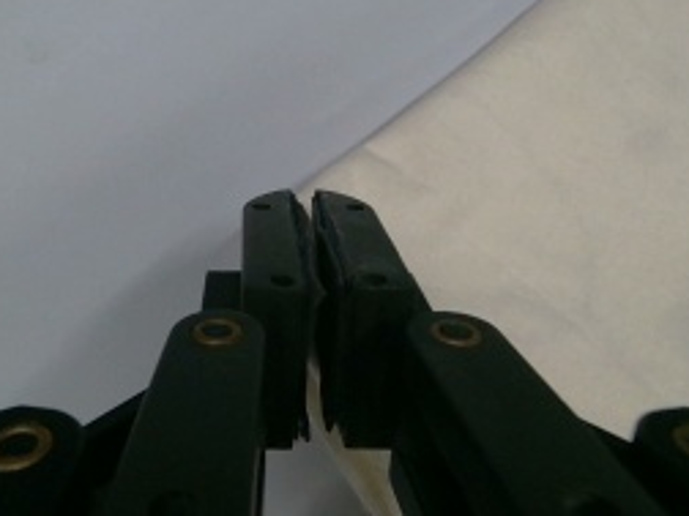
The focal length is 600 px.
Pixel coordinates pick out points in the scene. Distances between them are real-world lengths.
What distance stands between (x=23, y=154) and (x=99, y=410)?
6.5cm

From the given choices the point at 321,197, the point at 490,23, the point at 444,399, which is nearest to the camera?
the point at 444,399

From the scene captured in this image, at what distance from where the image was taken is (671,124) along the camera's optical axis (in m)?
0.171

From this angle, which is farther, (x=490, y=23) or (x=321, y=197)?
(x=490, y=23)

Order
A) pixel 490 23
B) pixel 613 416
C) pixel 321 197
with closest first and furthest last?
pixel 321 197 → pixel 613 416 → pixel 490 23

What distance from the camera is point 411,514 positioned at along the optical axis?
0.260 ft

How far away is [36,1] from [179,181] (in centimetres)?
6.9

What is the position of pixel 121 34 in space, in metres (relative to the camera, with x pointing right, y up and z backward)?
(-0.060, 0.061, -0.151)

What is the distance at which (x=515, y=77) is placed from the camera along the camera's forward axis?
0.551 ft

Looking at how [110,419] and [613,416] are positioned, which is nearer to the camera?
[110,419]

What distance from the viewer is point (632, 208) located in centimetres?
15.9

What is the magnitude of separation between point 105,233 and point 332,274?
6.6cm

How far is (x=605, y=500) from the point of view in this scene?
5.5cm

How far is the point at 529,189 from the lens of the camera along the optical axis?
0.155 meters

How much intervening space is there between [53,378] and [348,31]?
0.118 meters

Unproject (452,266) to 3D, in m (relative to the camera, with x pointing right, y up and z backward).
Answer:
(0.024, -0.002, -0.143)

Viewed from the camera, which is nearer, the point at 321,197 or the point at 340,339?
the point at 340,339

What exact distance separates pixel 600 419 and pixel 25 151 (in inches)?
5.69

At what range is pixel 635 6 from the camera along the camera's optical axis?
0.187 meters

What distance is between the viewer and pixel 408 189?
149 millimetres

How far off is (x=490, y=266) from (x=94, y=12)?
123 mm

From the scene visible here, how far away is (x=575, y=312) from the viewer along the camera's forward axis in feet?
0.475

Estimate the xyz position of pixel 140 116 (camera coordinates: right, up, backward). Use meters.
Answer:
(-0.052, 0.036, -0.144)
